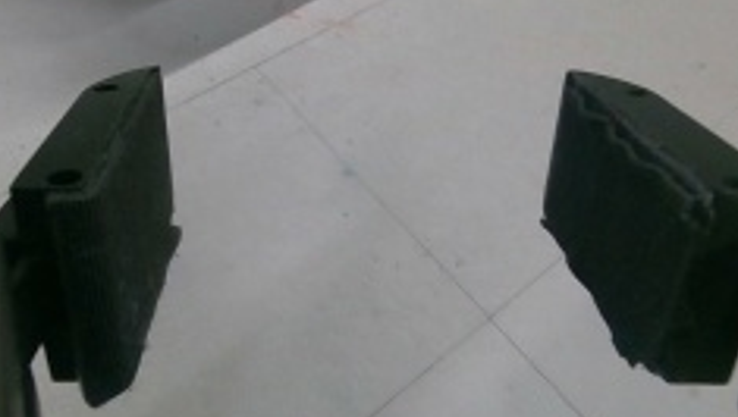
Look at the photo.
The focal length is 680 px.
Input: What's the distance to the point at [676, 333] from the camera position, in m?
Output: 0.09 metres.
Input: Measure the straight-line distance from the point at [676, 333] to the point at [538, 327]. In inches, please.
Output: 3 inches.
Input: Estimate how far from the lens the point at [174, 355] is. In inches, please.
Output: 6 inches.
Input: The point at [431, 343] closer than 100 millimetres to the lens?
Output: No.
